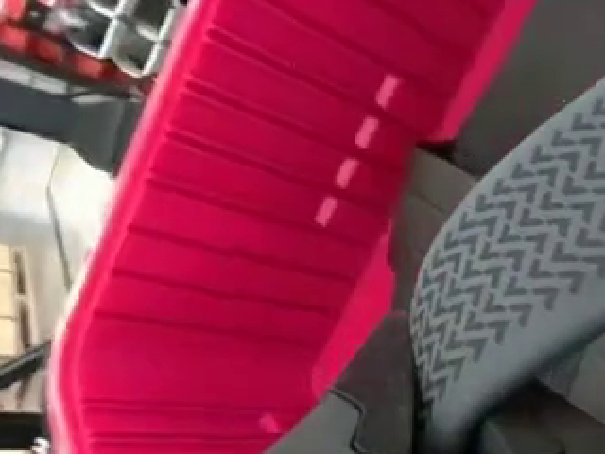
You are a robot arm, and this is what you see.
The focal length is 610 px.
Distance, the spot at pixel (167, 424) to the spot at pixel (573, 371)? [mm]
255 mm
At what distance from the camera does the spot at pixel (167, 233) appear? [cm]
40 cm
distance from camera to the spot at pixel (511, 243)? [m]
0.07 m
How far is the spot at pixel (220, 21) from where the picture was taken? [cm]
36 cm
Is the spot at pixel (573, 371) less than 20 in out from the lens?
Yes
